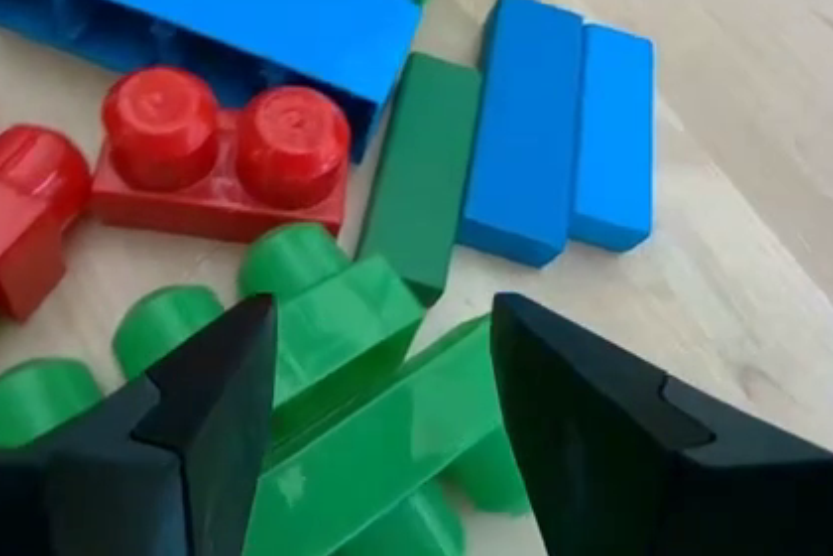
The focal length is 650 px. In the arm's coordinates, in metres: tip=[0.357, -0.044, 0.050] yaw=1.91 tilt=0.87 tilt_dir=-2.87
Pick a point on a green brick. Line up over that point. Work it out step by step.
Green brick: at (348, 412)
Going straight down, the gripper lands at: (364, 365)
Error right in the picture ≈ -0.003 m
Error up in the picture ≈ -0.008 m
Picture right, in the arm's axes = (cos(yaw), sin(yaw)) = (cos(1.91), sin(1.91)) = (-0.333, 0.943)
Picture up, in the arm's axes = (-sin(yaw), cos(yaw)) = (-0.943, -0.333)
Move = error right × picture right + error up × picture up = -0.003 × (-0.333, 0.943) + (-0.008) × (-0.943, -0.333) = (0.009, 0.000) m
New position = tip + move = (0.357, -0.044) + (0.009, 0.000) = (0.366, -0.044) m
Distance to move = √(0.009² + 0.000²) = 0.009 m
Lined up before moving (within 0.02 m)? 0.009 < 0.02, so yes
